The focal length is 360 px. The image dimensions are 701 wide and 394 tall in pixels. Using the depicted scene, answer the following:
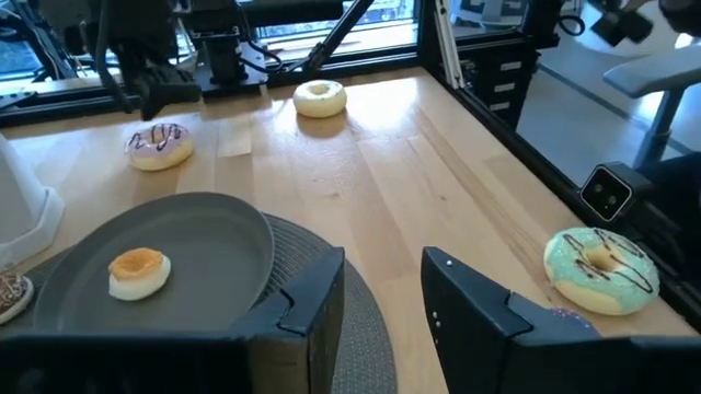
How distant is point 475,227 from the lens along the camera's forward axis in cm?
36.6

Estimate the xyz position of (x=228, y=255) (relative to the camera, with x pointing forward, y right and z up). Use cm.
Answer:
(34.2, -12.1, -5.2)

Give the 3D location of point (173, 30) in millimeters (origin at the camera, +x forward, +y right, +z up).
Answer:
(396, -203, 193)

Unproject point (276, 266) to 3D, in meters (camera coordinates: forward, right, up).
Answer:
(0.334, -0.072, -0.061)

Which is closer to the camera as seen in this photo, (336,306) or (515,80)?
(336,306)

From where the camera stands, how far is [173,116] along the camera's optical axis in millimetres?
562

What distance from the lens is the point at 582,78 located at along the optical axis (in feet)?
7.413

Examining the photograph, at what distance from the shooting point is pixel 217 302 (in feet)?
0.997

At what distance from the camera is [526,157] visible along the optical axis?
1.464 ft

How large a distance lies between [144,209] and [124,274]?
0.301 ft

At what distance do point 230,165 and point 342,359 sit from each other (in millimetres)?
295

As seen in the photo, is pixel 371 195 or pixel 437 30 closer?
pixel 371 195

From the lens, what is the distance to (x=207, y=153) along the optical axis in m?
0.480

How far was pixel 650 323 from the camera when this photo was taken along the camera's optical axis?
282 millimetres

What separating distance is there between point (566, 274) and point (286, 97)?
48.2cm

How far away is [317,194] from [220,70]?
326 millimetres

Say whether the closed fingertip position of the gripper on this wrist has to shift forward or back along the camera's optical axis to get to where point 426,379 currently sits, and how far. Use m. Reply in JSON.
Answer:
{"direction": "forward", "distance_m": 0.146}

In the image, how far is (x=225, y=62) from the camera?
0.582 m

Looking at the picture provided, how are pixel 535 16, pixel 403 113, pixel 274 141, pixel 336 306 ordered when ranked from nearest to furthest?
pixel 336 306, pixel 274 141, pixel 403 113, pixel 535 16

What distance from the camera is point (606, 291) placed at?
0.913ft

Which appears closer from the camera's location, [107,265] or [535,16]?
[107,265]

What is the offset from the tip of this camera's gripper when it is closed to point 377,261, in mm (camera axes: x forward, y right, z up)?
(228, 12, -38)

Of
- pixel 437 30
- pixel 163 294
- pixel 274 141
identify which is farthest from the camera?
pixel 437 30

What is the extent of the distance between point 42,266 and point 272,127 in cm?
31.3

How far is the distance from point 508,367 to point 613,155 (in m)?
2.010

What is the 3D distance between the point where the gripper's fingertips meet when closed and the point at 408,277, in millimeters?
222

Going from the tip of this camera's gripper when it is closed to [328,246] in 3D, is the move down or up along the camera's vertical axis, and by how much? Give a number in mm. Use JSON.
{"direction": "down", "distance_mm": 26}
